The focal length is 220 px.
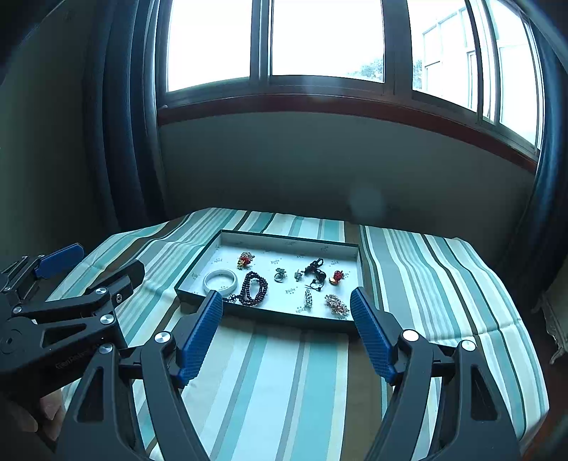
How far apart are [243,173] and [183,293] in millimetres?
656

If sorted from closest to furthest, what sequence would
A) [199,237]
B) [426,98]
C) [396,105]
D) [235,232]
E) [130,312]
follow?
[130,312]
[235,232]
[199,237]
[396,105]
[426,98]

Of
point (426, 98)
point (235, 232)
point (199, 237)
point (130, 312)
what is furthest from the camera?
point (426, 98)

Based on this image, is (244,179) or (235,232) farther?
(244,179)

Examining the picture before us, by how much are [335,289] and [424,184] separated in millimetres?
681

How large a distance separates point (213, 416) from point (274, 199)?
0.827 metres

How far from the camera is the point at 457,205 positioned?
0.762 m

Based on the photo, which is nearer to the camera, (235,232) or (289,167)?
(235,232)

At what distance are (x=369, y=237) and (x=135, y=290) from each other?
0.615m

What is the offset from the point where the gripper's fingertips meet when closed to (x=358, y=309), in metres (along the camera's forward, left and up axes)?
(-0.022, -0.038, -0.002)

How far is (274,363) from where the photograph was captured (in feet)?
0.899

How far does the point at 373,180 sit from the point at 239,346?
2.520 feet

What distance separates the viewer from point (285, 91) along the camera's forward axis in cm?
70.7

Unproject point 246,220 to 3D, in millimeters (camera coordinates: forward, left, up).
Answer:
(670, 126, 54)

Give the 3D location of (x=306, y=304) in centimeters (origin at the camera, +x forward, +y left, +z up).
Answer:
(36.3, -3.6, -11.6)

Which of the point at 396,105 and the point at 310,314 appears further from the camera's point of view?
the point at 396,105

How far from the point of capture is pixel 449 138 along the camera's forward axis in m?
0.630

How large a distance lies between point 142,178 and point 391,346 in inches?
41.07

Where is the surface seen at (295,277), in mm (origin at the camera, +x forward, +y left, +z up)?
(427, -19, -80)

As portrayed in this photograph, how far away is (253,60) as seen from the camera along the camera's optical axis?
67.9cm

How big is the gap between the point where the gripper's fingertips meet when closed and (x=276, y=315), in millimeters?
209

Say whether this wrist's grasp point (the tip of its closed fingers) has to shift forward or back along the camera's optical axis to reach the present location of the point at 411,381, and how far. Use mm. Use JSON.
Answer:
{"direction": "back", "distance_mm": 79}

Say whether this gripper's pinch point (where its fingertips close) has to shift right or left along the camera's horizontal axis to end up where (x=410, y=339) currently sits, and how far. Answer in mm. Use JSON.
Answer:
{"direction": "right", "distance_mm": 49}

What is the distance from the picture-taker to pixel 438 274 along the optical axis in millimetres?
423

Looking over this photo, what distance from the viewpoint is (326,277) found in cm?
43.0

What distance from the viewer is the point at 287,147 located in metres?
0.796

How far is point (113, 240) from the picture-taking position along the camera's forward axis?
1.709 ft
